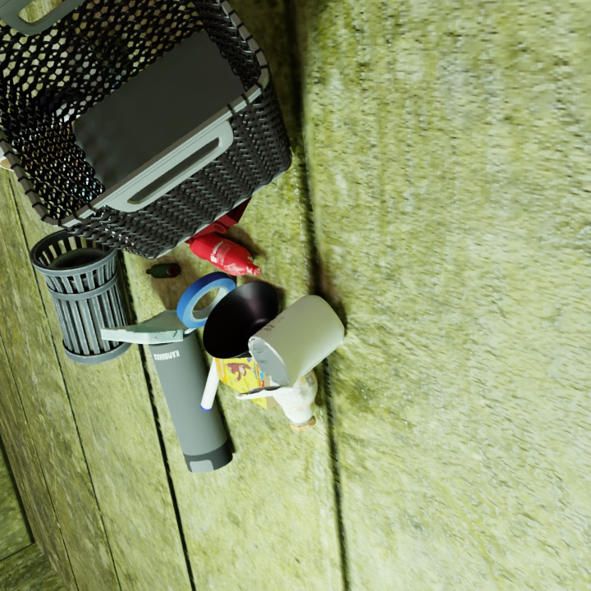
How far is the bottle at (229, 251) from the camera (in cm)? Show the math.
Edges: (194, 239), (260, 274)
Real size across the view: about 10.4 cm
Size in the image = sqrt((260 - 194)^2 + (274 - 239)^2) = 75 px
Focal length: about 750 px
Depth = focal length * real size / size in the image = 750 * 10.4 / 75 = 104.0 cm
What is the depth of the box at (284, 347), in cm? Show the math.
Edges: (237, 398), (336, 314)
Real size across the view: about 15.6 cm
Size in the image = sqrt((336 - 237)^2 + (398 - 314)^2) = 130 px
Depth = focal length * real size / size in the image = 750 * 15.6 / 130 = 90.0 cm
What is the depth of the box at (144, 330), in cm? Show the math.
Edges: (106, 340), (194, 329)
Real size across the view: about 14.3 cm
Size in the image = sqrt((194 - 106)^2 + (340 - 329)^2) = 89 px
Depth = focal length * real size / size in the image = 750 * 14.3 / 89 = 120.5 cm
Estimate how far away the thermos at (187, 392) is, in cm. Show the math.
Edges: (173, 342), (212, 470)
Real size across the view: about 22.9 cm
Size in the image = sqrt((212 - 173)^2 + (470 - 342)^2) = 134 px
Depth = focal length * real size / size in the image = 750 * 22.9 / 134 = 128.2 cm
